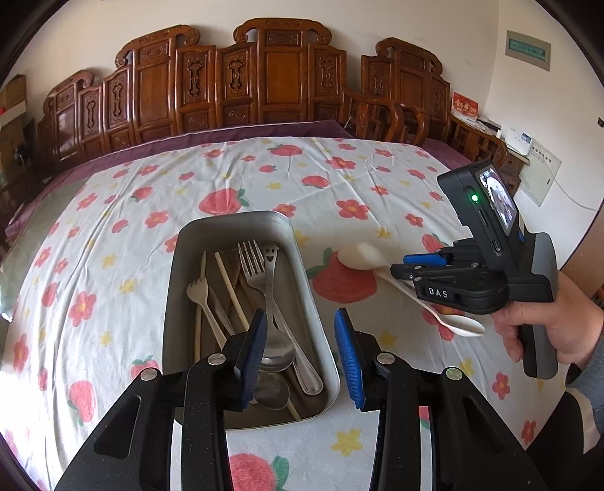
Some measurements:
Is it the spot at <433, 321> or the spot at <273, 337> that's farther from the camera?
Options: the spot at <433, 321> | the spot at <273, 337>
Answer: the spot at <433, 321>
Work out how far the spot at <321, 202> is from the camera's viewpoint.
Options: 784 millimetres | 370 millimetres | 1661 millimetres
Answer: 370 millimetres
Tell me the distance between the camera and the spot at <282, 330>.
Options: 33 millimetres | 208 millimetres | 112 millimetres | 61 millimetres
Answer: 208 millimetres
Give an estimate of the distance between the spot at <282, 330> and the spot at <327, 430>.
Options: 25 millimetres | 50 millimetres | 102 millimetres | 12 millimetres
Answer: 102 millimetres
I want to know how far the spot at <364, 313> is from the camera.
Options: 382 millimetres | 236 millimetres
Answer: 236 millimetres
